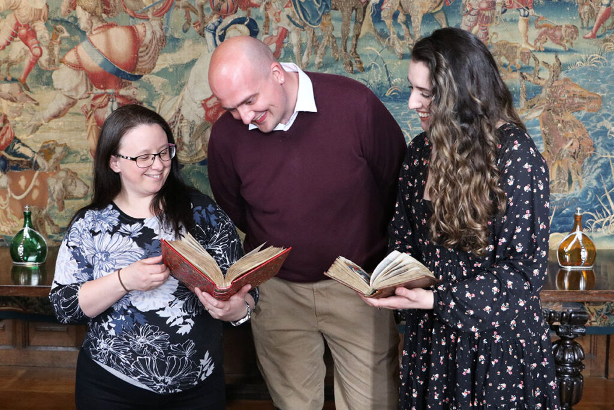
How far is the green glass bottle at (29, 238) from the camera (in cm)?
387.5
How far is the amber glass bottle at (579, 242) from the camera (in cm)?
371.9
